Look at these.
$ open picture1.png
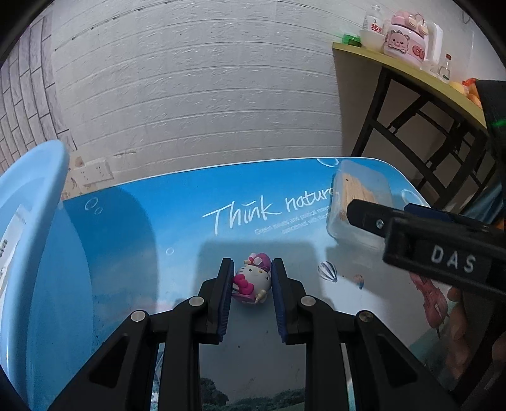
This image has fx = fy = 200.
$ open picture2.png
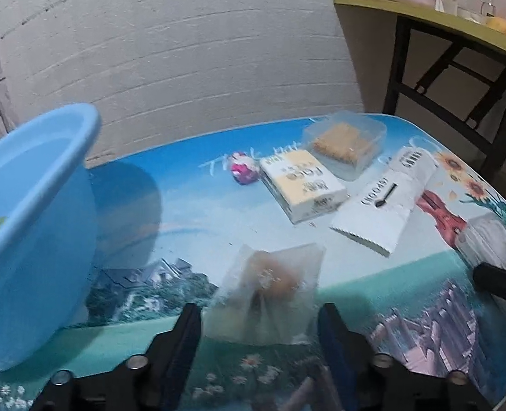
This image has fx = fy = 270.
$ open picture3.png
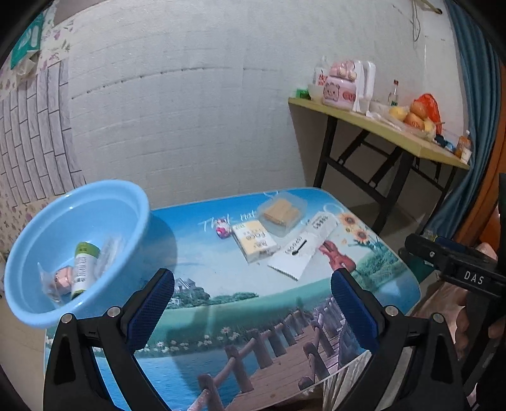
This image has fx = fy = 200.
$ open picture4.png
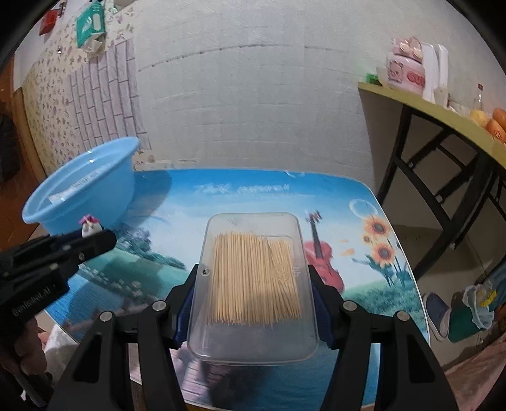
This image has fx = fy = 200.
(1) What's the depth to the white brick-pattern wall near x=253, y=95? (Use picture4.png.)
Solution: about 61.2 cm
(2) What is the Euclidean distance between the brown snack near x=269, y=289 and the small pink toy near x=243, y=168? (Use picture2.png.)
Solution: about 10.9 cm
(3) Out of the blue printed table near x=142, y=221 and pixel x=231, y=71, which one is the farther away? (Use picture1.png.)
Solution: pixel x=231, y=71
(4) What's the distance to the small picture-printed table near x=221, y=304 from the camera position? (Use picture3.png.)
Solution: about 21.2 cm
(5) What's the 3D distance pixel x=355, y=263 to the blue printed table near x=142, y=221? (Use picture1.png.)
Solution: about 19.3 cm
